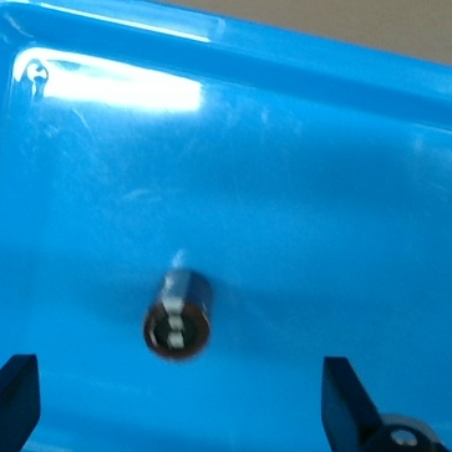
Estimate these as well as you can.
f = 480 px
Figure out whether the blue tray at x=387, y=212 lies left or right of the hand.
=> right
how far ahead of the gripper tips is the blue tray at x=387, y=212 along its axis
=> approx. 8.1 centimetres
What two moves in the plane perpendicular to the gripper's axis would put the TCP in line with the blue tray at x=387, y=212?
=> right: 9.9 centimetres / up: 5.0 centimetres
